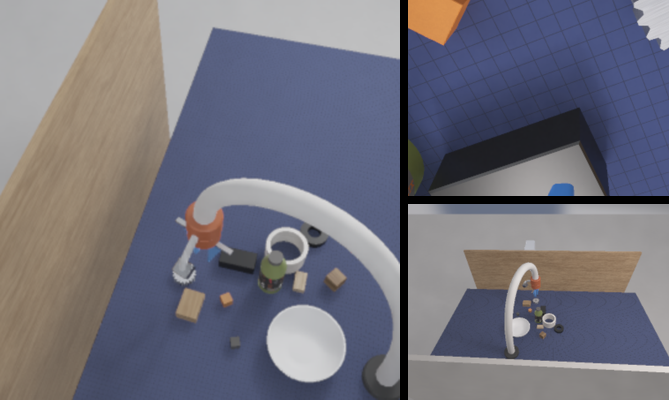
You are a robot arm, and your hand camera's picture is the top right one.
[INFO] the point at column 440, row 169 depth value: 220 millimeters
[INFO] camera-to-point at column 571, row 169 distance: 193 millimeters
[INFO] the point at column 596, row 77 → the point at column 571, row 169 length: 47 millimeters
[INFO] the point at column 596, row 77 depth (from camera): 201 millimeters
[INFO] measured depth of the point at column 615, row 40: 189 millimeters
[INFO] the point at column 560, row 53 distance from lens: 196 millimeters
